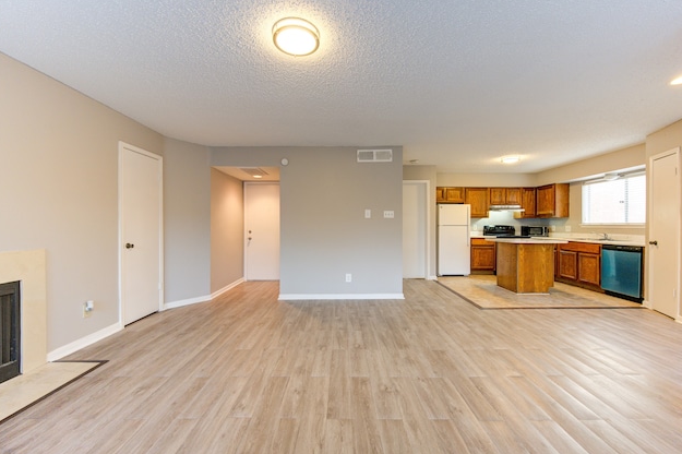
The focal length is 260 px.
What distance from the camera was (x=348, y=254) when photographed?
4.37 metres

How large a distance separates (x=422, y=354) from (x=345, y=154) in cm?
312

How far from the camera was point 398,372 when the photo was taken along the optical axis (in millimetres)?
2152

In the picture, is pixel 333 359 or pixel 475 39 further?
pixel 333 359

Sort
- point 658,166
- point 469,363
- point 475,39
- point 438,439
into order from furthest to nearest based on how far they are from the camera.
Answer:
point 658,166, point 469,363, point 475,39, point 438,439

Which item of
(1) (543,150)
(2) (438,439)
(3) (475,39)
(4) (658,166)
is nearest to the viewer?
(2) (438,439)

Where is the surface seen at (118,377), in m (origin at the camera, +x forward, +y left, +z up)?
(2.11, 1.77, -1.19)

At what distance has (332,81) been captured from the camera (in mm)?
2357

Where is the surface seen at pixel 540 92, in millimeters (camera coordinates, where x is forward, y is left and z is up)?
(2534, -1923, 1301)

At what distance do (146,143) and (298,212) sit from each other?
7.31 feet

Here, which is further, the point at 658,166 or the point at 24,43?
the point at 658,166

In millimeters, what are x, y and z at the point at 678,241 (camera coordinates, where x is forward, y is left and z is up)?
(3280, -4194, -180)

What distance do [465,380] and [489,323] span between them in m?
1.45

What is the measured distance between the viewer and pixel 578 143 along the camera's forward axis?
417 cm

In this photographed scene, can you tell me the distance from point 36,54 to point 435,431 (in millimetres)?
3818

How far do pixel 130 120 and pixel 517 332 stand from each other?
5188 mm

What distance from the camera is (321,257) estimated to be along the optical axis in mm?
4359

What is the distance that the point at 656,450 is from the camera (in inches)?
55.4

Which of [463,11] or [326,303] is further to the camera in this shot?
[326,303]

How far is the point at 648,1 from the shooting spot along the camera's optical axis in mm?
1504

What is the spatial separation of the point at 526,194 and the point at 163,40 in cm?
751

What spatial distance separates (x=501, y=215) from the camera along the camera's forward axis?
6.86 metres

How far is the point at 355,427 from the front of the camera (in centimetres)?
157
